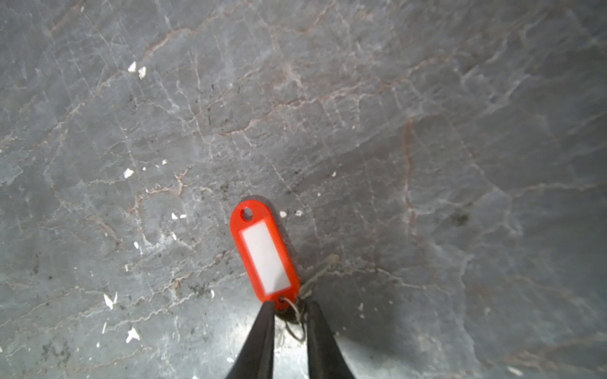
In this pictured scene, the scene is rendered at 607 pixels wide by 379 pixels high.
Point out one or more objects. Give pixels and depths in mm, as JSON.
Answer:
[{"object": "keys", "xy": [262, 253], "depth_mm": 99}]

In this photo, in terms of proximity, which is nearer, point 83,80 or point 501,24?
point 501,24

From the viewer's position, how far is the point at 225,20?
0.327 ft

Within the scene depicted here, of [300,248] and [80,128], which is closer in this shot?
[300,248]

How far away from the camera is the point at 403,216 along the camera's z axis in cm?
8.5

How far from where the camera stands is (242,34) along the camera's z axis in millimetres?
98

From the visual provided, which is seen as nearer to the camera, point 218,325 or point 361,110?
point 361,110

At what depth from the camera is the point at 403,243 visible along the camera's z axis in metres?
0.085

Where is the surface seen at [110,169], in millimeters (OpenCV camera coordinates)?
(-104, -12, 123)

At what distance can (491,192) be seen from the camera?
3.02 inches

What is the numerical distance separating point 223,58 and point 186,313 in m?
0.124

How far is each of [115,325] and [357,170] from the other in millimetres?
165

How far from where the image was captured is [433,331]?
0.084 m

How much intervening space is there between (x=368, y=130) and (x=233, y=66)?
2.67 inches

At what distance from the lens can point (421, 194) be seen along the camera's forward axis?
83mm

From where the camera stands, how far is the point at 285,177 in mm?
96

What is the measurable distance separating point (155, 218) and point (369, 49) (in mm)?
129

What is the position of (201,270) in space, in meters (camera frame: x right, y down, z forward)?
(-0.046, 0.039, 0.111)
